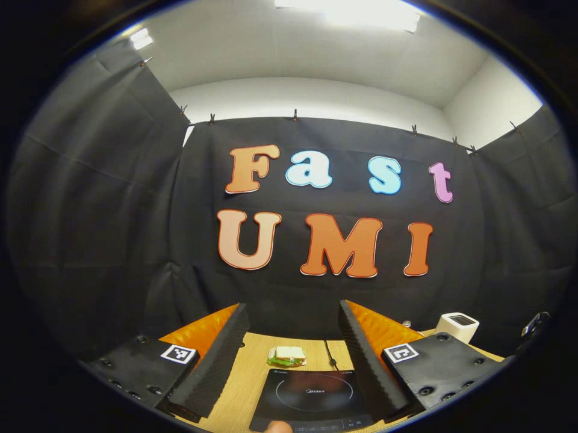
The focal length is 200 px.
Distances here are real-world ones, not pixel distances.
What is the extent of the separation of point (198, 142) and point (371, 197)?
1.045m

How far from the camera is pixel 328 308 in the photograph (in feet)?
2.577

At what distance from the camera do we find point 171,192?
882 mm

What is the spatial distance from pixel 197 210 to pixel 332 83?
7.587ft

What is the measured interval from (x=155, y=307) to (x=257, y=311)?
19.41 inches

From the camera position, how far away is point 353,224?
82.4 centimetres

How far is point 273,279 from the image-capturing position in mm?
837

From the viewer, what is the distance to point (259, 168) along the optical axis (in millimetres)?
952

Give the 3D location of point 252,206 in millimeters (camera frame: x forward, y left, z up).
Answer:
(913, 175, 54)

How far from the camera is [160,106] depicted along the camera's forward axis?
0.735 meters

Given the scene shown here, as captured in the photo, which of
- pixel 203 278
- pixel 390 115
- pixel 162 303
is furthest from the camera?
pixel 390 115

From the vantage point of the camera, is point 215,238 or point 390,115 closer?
point 215,238

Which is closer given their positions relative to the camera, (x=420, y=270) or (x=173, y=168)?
(x=420, y=270)

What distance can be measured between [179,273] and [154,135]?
0.823m

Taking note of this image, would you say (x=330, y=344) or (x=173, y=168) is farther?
(x=173, y=168)

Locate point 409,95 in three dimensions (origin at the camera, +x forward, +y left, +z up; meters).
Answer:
(1.768, -1.698, 1.928)

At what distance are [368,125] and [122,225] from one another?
1.326 meters

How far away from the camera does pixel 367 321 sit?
0.101m

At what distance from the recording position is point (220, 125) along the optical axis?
106.5 centimetres

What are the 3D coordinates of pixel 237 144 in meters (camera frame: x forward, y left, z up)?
(1.008, 0.295, 0.469)

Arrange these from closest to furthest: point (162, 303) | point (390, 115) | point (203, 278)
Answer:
point (162, 303)
point (203, 278)
point (390, 115)

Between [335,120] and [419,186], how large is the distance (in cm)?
62.4

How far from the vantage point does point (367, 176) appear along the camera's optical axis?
2.809 feet
